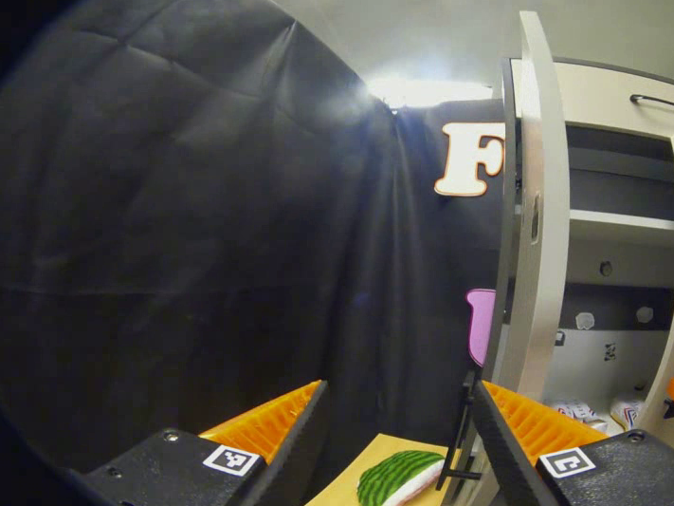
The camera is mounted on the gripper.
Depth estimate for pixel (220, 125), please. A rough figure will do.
The camera sees pixel (220, 125) at a depth of 43 centimetres.
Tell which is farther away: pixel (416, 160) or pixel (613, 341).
Of the two, pixel (416, 160) and pixel (613, 341), the farther is pixel (416, 160).
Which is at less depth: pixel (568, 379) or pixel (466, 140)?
In this photo, of pixel (568, 379) and pixel (466, 140), the one closer to the camera is pixel (568, 379).
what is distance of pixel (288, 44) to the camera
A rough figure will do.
From the lens, pixel (288, 44) is about 50 centimetres away.
